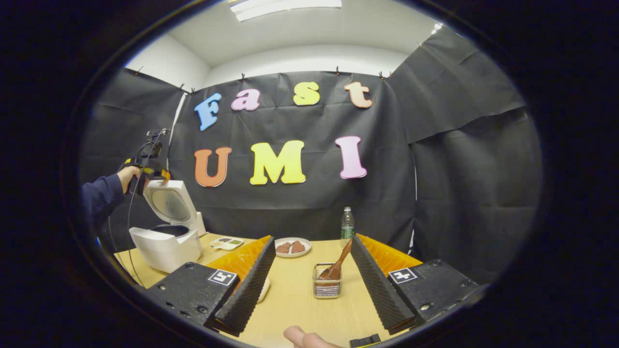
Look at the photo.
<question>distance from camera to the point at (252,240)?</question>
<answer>Approximately 77.7 cm.</answer>
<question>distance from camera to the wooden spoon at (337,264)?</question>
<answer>Approximately 35.6 cm.</answer>
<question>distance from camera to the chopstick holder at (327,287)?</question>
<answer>Approximately 31.0 cm.</answer>
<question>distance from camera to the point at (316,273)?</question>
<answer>Approximately 37.2 cm.</answer>
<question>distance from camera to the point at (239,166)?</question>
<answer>Approximately 94.6 cm.</answer>
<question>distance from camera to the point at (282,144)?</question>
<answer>Approximately 98.2 cm.</answer>
